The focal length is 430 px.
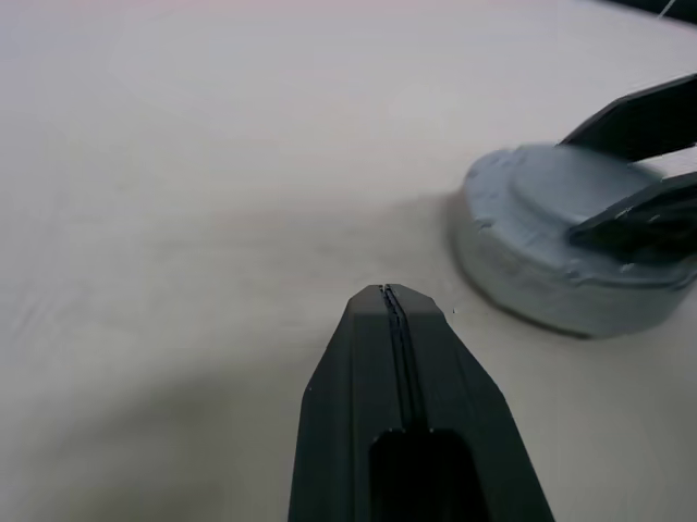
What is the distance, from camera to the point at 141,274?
0.16 meters

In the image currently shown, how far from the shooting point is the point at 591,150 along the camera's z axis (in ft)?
0.64

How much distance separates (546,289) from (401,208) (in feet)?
0.26

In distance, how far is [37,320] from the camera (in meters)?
0.14

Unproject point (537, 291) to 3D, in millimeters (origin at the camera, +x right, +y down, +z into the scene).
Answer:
(69, 12, 155)

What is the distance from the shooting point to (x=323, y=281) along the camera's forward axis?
168mm

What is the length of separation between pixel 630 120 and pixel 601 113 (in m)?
0.01

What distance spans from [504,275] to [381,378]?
112 millimetres

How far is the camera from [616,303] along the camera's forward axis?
0.15 metres

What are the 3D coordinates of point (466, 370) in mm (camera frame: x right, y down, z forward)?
(18, 17, 65)

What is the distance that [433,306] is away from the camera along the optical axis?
7.8 centimetres

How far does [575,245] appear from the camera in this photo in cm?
15.2

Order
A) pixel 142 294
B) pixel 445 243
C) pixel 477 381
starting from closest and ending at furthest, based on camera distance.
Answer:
pixel 477 381 → pixel 142 294 → pixel 445 243

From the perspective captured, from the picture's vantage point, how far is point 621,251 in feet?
0.48

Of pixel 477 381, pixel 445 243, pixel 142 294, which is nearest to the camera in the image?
pixel 477 381

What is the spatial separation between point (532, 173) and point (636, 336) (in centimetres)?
7.6

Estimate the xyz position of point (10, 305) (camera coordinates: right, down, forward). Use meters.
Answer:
(-0.118, 0.016, 0.148)

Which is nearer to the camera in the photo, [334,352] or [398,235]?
[334,352]

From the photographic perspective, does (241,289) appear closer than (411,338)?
No

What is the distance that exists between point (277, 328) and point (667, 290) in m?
0.14

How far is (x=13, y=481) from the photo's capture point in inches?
4.25

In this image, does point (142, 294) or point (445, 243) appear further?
point (445, 243)

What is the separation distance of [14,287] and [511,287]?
18.3 cm
